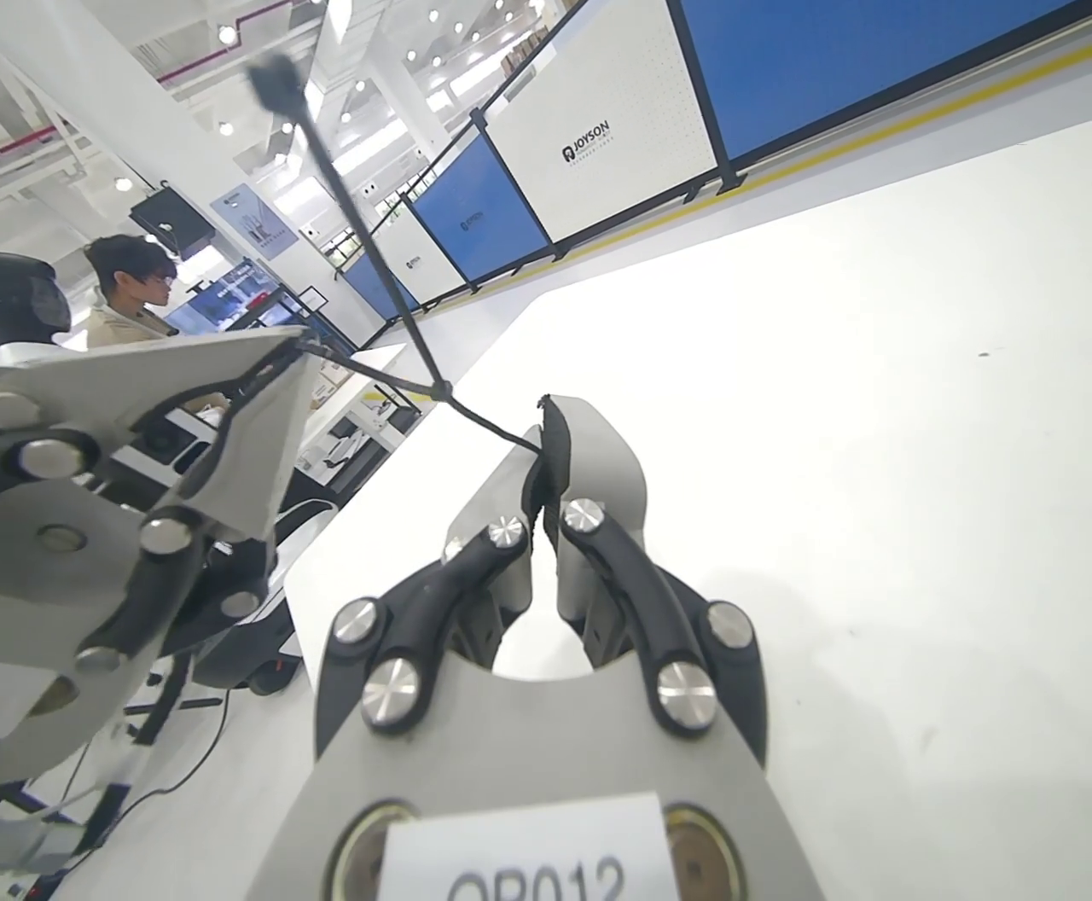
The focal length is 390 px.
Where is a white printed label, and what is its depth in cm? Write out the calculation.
Location: (604, 849)
Edge pixels: (386, 847), (667, 847)
Span in pixels = 667 − 386 = 281 px
True span ≈ 3.3 cm
Depth = focal length × true span / span in pixels = 390 × 3.3 / 281 = 4.6 cm
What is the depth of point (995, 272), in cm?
21.8
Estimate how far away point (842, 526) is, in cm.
17.8
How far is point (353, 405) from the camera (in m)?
1.386
